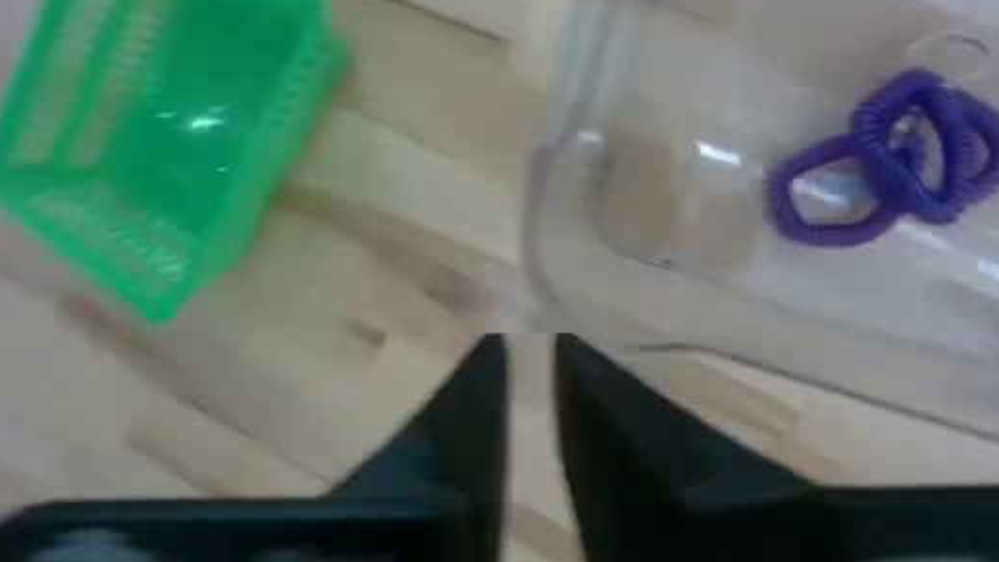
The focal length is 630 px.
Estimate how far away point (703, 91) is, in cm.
25.5
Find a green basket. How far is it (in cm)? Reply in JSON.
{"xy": [179, 72], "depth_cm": 30.3}
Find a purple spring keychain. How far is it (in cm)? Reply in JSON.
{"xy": [919, 97], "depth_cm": 22.0}
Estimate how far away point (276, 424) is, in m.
0.321
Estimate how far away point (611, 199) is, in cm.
27.0
